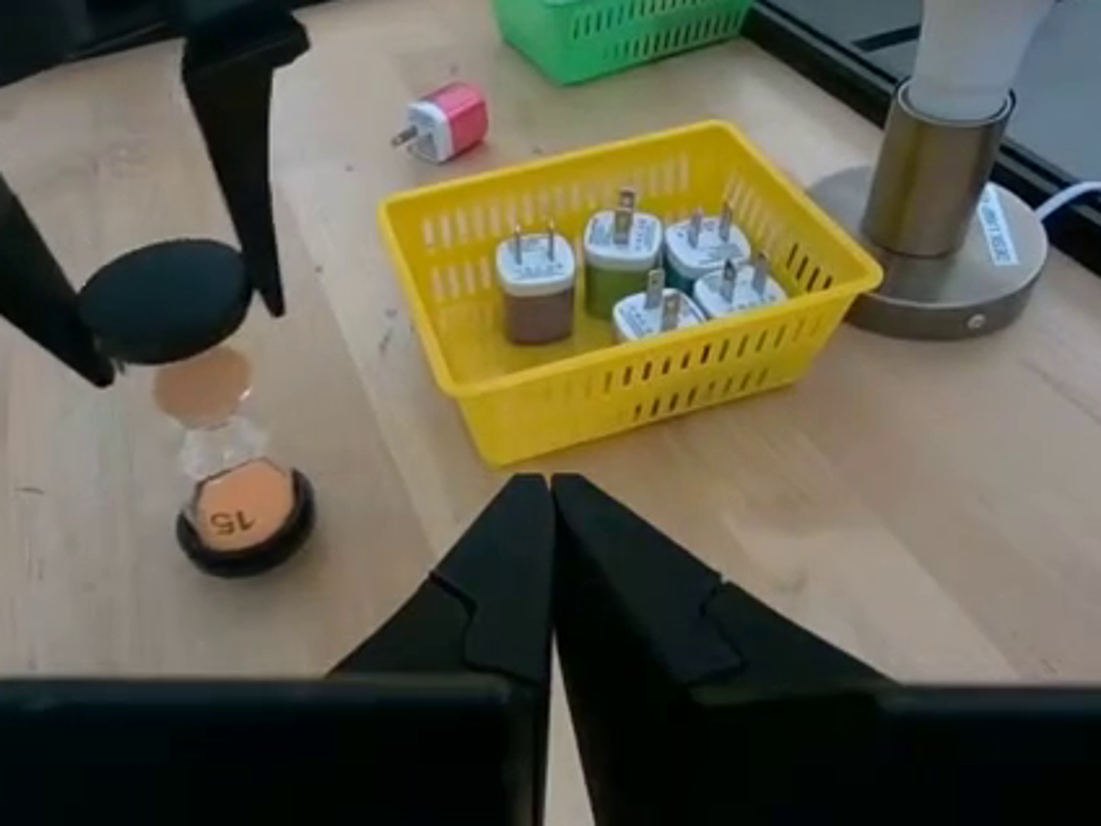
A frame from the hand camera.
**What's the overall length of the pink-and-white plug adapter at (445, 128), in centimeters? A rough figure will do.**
Approx. 5 cm

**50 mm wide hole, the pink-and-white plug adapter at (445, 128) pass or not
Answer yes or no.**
Yes

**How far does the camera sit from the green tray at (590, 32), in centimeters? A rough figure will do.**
Approx. 47 cm

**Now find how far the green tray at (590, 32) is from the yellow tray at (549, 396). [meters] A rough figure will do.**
Approx. 0.28 m

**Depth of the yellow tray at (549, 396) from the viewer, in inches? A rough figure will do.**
Approx. 11 in

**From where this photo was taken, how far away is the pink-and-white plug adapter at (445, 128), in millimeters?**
Approx. 431 mm

